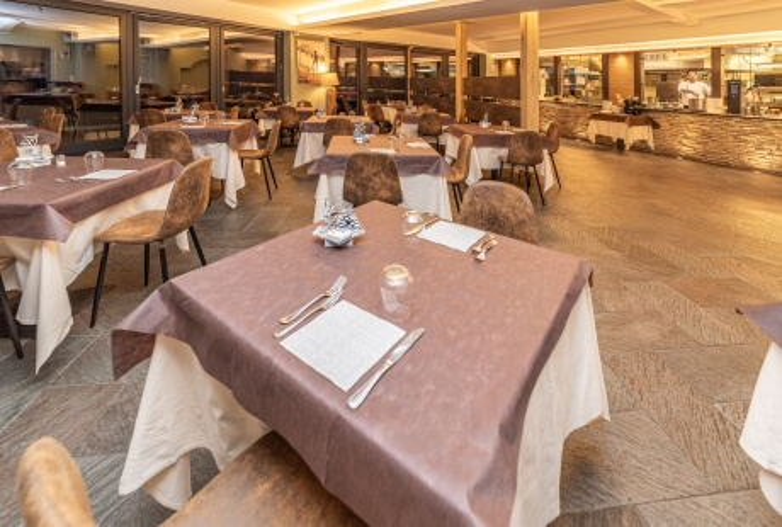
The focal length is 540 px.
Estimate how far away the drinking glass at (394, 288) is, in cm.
133.9
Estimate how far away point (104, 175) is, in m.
3.05
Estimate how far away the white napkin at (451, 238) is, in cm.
192.1
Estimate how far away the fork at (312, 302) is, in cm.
139.1
